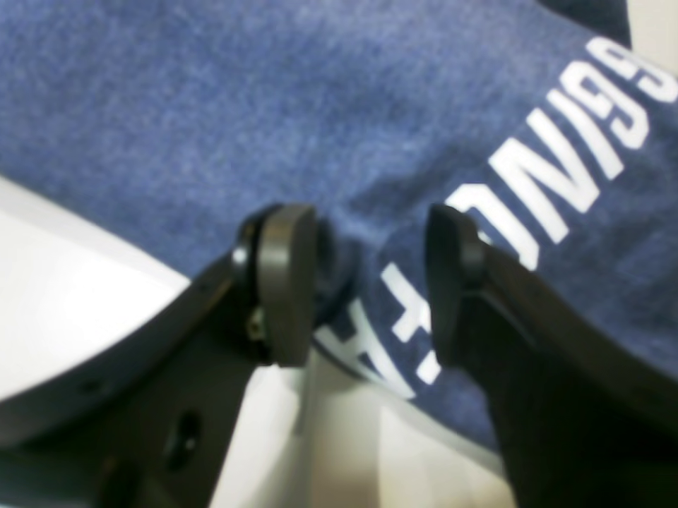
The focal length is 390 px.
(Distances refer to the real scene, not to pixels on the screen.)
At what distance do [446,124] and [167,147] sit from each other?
0.287 ft

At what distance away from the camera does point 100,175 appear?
120 mm

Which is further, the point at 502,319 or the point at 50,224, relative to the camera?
the point at 50,224

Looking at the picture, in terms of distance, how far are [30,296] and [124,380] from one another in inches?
3.90

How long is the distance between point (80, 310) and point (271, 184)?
7.5 cm

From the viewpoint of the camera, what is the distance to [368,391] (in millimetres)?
134

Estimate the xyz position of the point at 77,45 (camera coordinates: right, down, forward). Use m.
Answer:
(-0.079, -0.063, 0.122)

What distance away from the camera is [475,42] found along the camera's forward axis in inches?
4.98

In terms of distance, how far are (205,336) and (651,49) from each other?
239 mm

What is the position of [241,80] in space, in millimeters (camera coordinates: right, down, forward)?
(-31, -56, 128)

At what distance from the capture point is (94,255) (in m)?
0.137

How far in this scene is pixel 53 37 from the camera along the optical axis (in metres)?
0.124

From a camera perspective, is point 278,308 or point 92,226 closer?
point 278,308

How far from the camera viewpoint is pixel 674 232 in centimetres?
12.7

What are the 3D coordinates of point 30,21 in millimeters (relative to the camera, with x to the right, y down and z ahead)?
(-94, -71, 124)

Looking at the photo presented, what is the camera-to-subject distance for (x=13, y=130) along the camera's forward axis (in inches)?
4.92

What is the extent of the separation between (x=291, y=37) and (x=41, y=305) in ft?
0.384

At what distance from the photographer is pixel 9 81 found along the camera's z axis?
125 millimetres

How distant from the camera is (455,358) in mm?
92

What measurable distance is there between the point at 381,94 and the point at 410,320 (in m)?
0.074
